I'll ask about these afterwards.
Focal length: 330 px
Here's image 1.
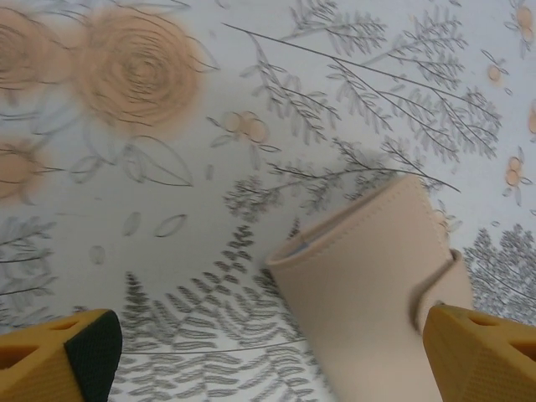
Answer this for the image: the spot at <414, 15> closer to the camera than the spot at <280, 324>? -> Nope.
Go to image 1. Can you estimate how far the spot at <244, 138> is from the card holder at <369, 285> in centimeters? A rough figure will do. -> 7 centimetres.
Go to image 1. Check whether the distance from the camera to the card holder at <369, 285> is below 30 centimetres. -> Yep.
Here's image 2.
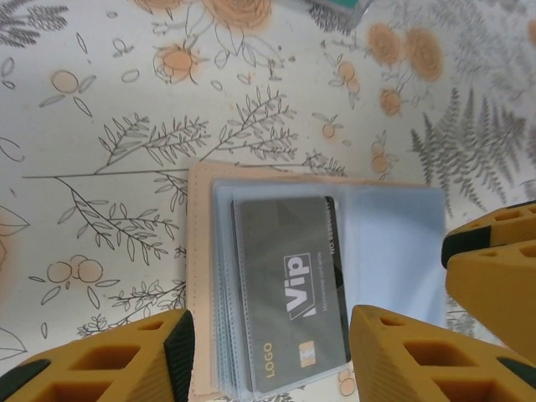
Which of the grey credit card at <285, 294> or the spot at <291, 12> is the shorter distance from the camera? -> The grey credit card at <285, 294>.
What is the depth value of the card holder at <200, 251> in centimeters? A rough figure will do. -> 15 centimetres.
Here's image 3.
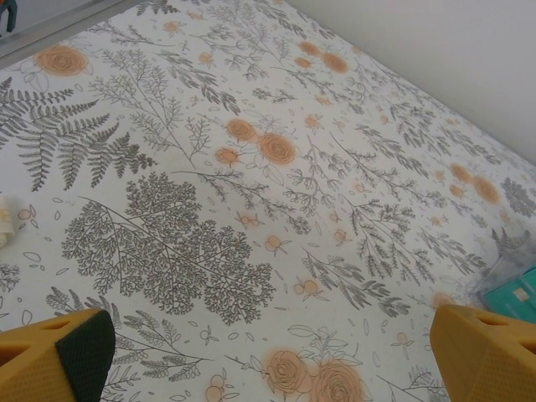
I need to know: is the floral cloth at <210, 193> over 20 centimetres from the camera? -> Yep.
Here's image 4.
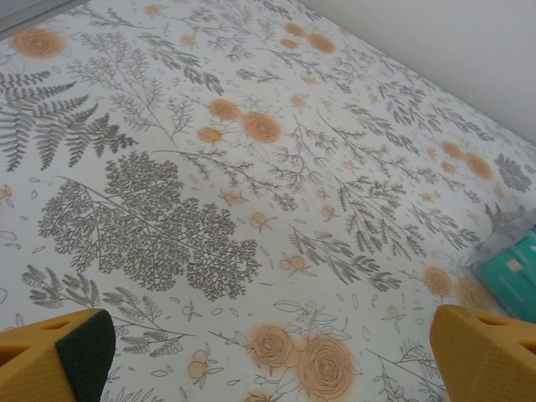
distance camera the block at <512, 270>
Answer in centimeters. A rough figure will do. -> 30 centimetres.
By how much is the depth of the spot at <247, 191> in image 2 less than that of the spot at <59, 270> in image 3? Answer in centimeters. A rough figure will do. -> 6 centimetres.
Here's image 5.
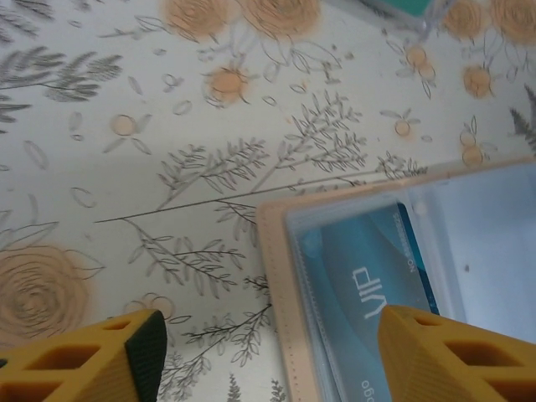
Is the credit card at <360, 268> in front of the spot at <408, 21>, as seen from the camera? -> Yep.
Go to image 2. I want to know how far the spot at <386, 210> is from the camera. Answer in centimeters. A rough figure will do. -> 20 centimetres.
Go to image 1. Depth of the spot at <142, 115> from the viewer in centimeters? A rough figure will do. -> 12 centimetres.
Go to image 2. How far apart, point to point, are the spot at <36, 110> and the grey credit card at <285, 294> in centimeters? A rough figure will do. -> 13 centimetres.
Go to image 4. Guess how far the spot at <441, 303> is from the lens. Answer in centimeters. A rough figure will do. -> 29 centimetres.
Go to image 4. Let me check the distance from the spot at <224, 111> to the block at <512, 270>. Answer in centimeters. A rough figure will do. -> 31 centimetres.
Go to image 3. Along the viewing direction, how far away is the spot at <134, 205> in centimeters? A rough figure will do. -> 26 centimetres.
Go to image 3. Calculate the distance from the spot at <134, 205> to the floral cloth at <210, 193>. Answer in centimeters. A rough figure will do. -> 6 centimetres.
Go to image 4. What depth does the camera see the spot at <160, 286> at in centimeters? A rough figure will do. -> 22 centimetres.
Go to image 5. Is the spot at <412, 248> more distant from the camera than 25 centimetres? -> Nope.
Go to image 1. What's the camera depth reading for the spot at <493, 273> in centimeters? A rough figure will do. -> 18 centimetres.
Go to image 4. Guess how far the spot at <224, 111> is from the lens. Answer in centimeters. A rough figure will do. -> 33 centimetres.
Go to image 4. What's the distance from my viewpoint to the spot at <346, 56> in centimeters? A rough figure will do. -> 45 centimetres.
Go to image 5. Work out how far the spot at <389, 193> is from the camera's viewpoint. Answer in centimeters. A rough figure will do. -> 15 centimetres.
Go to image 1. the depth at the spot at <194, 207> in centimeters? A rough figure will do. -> 12 centimetres.
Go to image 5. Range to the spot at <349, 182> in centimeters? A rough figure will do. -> 16 centimetres.
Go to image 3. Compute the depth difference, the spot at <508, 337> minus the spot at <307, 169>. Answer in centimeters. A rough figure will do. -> -27 centimetres.
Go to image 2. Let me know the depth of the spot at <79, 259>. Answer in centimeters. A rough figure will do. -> 13 centimetres.
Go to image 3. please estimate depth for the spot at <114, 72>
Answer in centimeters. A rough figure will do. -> 32 centimetres.
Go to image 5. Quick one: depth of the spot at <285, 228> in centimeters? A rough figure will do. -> 14 centimetres.
